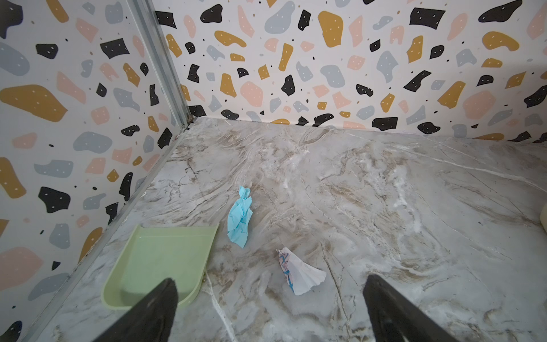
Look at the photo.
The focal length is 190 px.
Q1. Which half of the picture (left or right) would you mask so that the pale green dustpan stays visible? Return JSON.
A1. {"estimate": "right"}

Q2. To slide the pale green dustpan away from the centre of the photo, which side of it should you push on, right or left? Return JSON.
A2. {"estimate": "right"}

